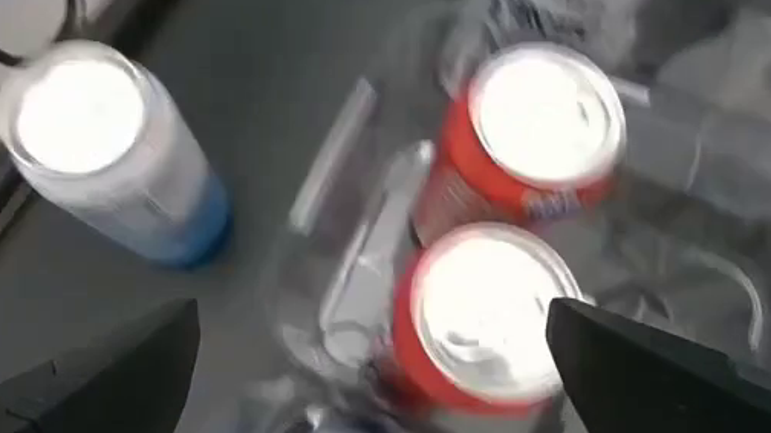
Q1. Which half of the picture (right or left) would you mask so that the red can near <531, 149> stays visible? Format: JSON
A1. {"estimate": "left"}

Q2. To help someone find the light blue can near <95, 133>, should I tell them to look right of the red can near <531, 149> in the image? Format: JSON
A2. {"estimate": "no"}

